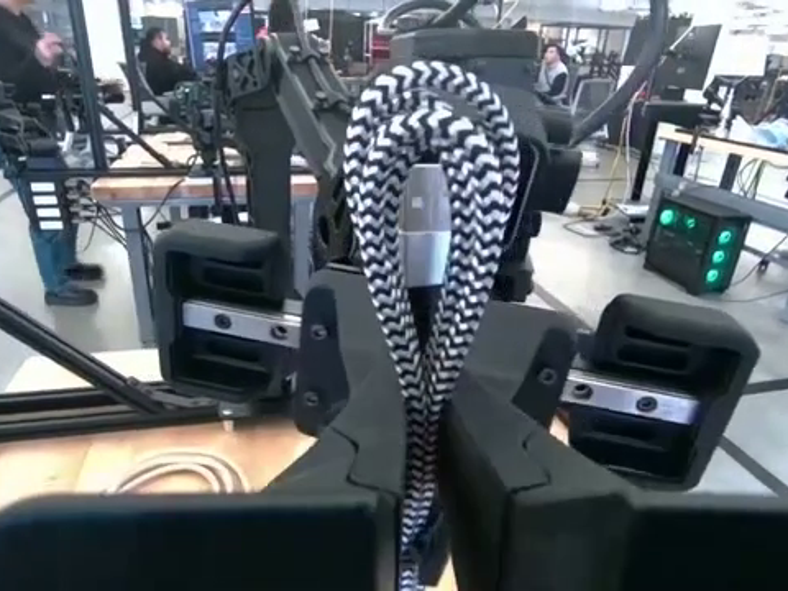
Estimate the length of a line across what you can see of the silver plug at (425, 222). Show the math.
Physical size ≈ 2.0 cm
Endpoints: (425, 164), (425, 288)
Size in the image = 288 - 164 = 124 px
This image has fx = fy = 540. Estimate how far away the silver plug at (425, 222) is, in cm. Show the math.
Distance from the camera = focal length × physical size / size in the image = 540 × 2.0 / 124 = 8.7 cm
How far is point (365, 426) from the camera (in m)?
0.076
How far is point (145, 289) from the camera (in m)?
1.870
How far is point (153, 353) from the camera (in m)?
0.800
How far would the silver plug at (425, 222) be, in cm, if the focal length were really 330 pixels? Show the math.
Distance from the camera = focal length × physical size / size in the image = 330 × 2.0 / 124 = 5.3 cm
